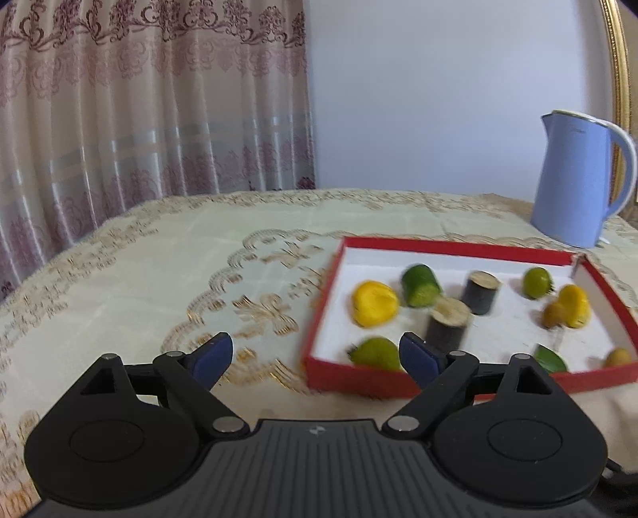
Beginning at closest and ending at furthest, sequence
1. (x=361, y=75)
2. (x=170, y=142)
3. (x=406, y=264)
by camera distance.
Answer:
(x=406, y=264)
(x=170, y=142)
(x=361, y=75)

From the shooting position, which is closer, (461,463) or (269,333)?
(461,463)

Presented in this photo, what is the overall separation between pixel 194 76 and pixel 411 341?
3.271 ft

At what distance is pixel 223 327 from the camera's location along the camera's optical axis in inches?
10.19

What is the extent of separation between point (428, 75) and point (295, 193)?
0.81 m

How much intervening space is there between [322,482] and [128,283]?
0.38m

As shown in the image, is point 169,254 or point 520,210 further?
point 520,210

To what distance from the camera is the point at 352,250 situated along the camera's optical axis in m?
0.34

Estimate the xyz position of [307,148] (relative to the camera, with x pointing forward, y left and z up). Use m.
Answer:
(1.303, 0.041, 0.537)

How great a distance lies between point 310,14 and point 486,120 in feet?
2.89

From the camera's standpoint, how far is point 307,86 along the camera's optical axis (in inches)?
45.75

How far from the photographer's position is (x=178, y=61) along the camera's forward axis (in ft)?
2.40

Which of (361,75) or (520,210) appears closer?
(520,210)

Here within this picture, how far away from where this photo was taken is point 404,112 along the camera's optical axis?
3.437 feet

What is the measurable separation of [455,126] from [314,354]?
44.11 inches

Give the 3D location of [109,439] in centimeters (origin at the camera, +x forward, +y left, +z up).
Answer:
(4.5, 4.5, -3.8)

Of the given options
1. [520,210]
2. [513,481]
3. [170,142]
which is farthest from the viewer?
[170,142]

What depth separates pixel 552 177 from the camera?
1.247 feet

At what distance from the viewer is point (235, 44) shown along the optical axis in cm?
82.3

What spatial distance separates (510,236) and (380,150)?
88.7 centimetres

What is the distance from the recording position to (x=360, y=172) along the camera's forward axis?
4.129 feet

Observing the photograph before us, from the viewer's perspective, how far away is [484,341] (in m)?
0.22

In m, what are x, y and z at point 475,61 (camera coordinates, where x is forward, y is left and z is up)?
(0.808, -0.594, 0.762)
